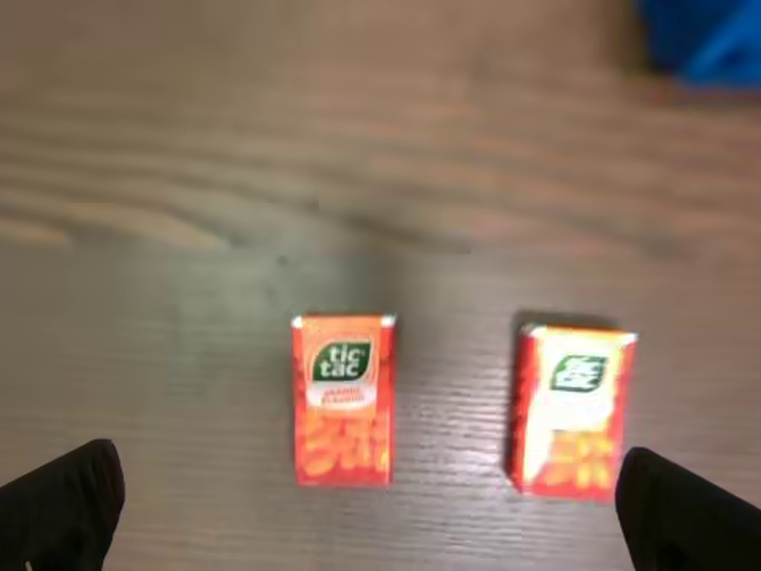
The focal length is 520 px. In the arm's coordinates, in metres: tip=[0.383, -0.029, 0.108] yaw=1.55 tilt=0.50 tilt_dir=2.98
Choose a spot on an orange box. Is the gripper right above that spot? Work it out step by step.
Orange box: at (343, 343)
Going straight down, the gripper lands at: (354, 391)
Offset right in the image ~ -0.004 m
Offset up in the image ~ 0.018 m
Image right, in the arm's axes = (cos(yaw), sin(yaw)) = (cos(1.55), sin(1.55)) = (0.021, 1.000)
Image up, in the arm's axes = (-sin(yaw), cos(yaw)) = (-1.000, 0.021)
Move = offset right * image right + offset up * image up = -0.004 * (0.021, 1.000) + 0.018 * (-1.000, 0.021) = (-0.018, -0.004) m
New position = tip + move = (0.383, -0.029) + (-0.018, -0.004) = (0.365, -0.033) m
Length of the move = sqrt((-0.018)**2 + (-0.004)**2) = 0.018 m
Lined up (within 0.02 m)? 0.018 < 0.02, so yes
